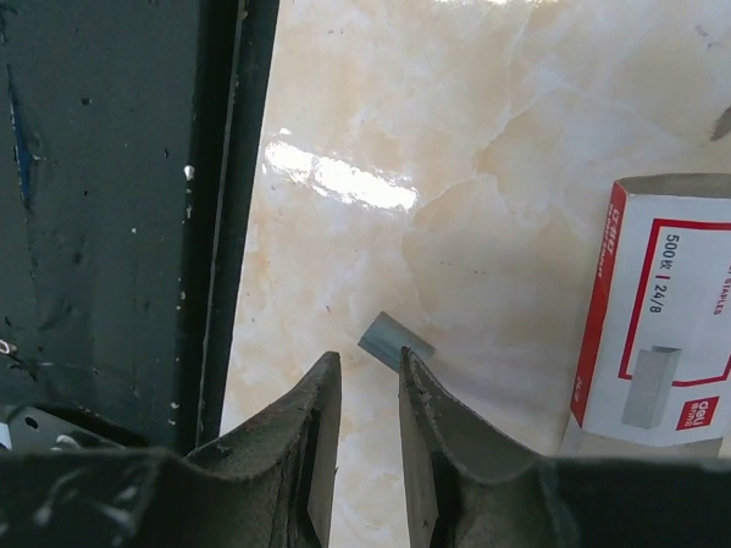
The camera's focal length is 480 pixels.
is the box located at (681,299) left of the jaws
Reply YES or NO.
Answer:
NO
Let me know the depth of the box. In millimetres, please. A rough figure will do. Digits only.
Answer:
107
